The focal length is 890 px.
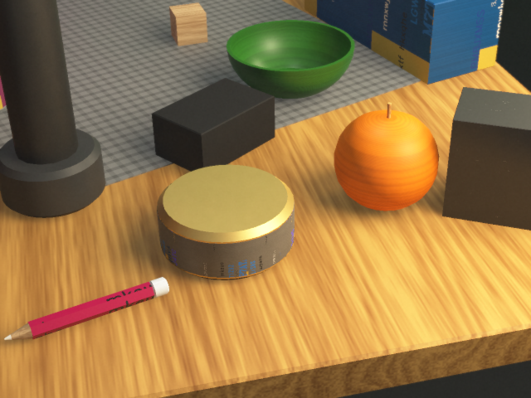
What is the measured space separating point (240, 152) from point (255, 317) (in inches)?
7.05

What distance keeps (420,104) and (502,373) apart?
83.6 centimetres

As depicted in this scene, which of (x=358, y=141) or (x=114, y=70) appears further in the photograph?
(x=114, y=70)

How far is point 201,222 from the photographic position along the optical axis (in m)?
0.52

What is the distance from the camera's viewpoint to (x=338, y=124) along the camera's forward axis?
0.69m

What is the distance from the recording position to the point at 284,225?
0.53 metres

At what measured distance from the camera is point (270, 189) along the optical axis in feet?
1.81

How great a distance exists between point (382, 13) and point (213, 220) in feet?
1.11

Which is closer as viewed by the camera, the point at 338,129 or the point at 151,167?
the point at 151,167

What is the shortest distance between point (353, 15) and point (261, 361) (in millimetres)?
441

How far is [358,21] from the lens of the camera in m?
0.82

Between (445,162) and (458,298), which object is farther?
(445,162)

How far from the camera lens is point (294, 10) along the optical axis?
899 mm

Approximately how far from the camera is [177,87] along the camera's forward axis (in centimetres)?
75.4

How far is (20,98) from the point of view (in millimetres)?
556

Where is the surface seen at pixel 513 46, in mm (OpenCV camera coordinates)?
(708, -436, 2523)

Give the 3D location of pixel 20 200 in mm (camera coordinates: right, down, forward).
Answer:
(-161, 1, 582)
